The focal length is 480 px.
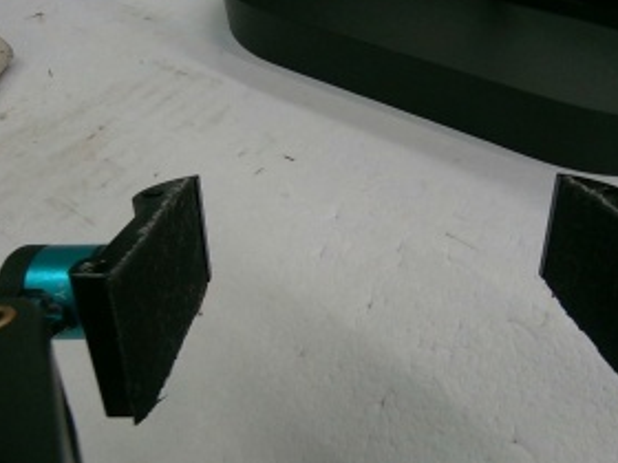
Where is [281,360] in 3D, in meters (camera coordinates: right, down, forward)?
(-0.008, 0.040, 0.149)

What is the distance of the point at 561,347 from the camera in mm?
144

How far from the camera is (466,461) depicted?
0.125 meters

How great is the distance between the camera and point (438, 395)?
137mm

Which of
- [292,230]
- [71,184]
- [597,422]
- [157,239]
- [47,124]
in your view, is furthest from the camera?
[47,124]

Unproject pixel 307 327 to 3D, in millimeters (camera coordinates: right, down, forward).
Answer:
(0, 31, 156)

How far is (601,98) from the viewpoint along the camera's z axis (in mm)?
226

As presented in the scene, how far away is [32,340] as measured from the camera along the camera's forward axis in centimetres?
6.4

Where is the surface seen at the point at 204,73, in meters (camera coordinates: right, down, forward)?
(-0.056, -0.085, 0.261)

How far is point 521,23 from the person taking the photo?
27.8cm

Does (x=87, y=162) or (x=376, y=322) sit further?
(x=87, y=162)

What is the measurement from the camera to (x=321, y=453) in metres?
0.130

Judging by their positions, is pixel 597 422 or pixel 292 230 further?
pixel 292 230

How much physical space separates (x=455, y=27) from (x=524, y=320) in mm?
198

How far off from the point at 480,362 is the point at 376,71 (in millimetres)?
142

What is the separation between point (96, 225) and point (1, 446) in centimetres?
15.4

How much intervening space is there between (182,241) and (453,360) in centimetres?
9.1

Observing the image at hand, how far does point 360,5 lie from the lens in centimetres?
30.4

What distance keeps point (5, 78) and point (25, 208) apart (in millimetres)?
113

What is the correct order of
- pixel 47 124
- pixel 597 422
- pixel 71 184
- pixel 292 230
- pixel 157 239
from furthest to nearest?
pixel 47 124, pixel 71 184, pixel 292 230, pixel 597 422, pixel 157 239

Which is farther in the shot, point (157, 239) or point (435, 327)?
point (435, 327)

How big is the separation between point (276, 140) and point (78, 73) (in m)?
0.130

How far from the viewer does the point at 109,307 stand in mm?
71
